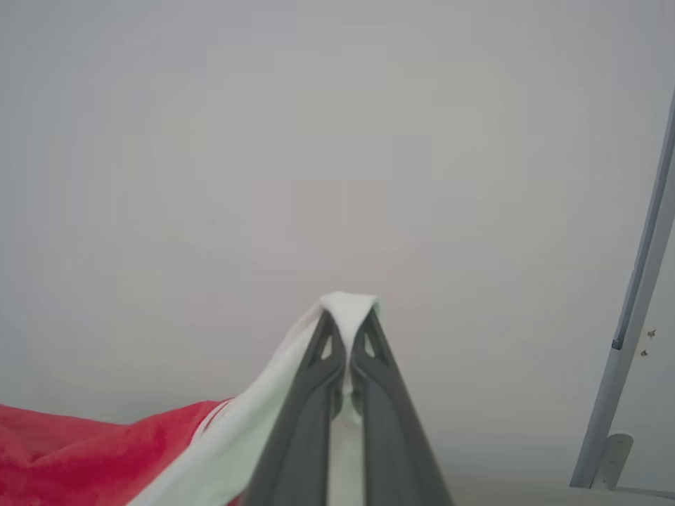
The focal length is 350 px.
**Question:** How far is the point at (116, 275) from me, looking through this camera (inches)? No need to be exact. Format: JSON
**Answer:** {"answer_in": 24}

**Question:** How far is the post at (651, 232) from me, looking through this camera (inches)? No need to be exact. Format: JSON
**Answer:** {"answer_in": 17}

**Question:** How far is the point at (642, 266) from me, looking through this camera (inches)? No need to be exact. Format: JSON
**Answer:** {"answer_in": 18}

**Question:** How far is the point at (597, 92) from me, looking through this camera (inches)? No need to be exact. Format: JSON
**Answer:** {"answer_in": 15}

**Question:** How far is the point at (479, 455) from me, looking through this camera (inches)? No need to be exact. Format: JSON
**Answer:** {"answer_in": 24}

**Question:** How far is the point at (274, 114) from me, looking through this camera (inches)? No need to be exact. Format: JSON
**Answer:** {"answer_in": 18}

